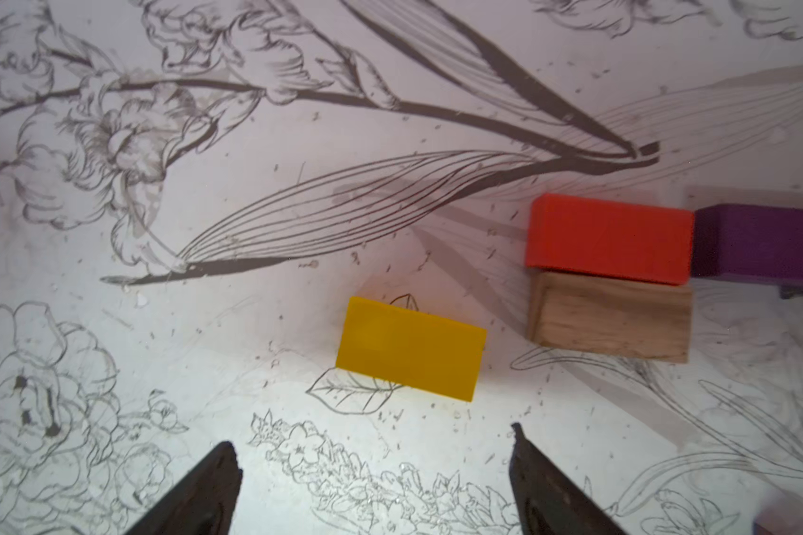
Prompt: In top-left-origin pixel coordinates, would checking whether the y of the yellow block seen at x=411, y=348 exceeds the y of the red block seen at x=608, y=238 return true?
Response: Yes.

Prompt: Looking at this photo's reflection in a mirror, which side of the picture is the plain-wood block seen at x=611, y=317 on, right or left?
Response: Left.

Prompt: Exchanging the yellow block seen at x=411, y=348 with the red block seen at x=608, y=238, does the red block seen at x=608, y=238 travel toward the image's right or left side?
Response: Left.

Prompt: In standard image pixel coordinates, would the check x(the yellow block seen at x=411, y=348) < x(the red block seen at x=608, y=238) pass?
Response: Yes.

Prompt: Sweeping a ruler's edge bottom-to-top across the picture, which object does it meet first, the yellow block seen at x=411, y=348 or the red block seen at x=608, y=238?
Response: The yellow block.

